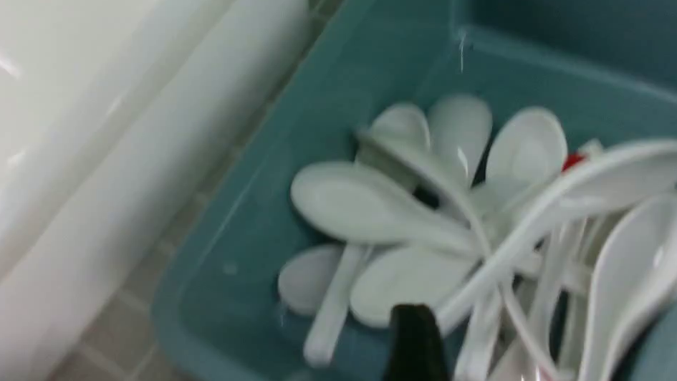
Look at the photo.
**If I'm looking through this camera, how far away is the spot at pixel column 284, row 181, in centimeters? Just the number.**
30.7

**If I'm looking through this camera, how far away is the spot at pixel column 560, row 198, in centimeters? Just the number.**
29.6

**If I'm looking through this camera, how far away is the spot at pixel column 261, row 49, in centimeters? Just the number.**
34.7

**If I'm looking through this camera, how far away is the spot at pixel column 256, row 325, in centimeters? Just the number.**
32.9

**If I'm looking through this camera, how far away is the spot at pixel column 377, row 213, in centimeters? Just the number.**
32.8

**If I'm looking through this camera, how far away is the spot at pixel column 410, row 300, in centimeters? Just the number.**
31.9

